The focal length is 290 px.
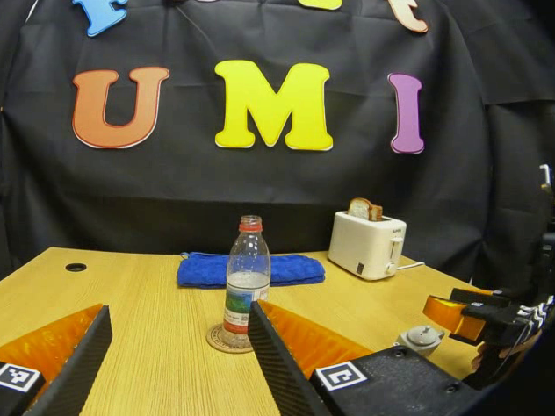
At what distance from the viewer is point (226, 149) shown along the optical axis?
728 millimetres

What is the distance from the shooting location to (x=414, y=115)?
2.611 feet

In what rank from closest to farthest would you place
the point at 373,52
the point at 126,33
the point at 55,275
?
1. the point at 55,275
2. the point at 126,33
3. the point at 373,52

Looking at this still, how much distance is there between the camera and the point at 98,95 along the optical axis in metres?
0.616

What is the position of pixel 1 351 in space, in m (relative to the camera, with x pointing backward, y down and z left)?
(-0.055, 0.073, 0.101)

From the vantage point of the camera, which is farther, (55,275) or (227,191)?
(227,191)

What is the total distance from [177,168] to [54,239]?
46.3 cm

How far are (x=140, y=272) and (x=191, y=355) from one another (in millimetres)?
324

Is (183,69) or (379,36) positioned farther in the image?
(379,36)

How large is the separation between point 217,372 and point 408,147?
842 mm

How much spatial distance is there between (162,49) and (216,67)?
0.618ft

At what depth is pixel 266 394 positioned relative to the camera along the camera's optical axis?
0.860 ft

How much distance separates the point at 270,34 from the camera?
0.723 metres

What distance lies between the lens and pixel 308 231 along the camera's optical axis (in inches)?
32.38

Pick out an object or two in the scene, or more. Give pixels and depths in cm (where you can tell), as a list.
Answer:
- clear water bottle [247, 279]
- wooden table [151, 398]: 21.8 cm
- round coaster [215, 341]: 35.7 cm
- teapot [420, 338]

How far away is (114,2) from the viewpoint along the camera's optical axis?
0.584 m

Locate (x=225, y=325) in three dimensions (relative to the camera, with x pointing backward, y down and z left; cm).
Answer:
(-35.7, 18.8, 6.2)

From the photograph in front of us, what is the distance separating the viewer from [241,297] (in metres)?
0.340
